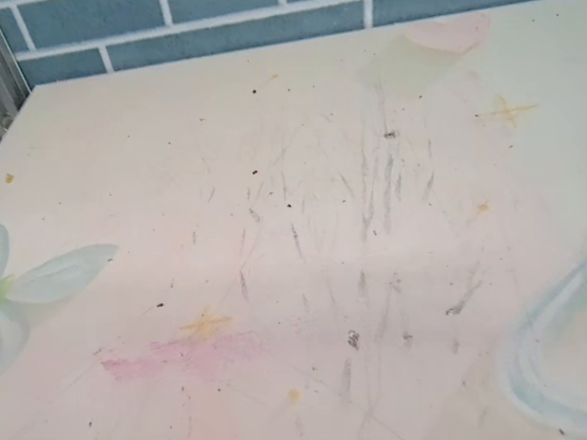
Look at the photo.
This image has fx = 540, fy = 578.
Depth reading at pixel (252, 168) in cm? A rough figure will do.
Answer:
32 cm
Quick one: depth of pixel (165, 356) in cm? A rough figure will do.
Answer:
23 cm
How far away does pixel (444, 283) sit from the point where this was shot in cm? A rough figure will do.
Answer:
24 cm
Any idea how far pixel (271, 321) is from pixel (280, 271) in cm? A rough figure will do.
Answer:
3 cm
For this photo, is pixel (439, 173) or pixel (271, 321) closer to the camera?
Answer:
Pixel (271, 321)
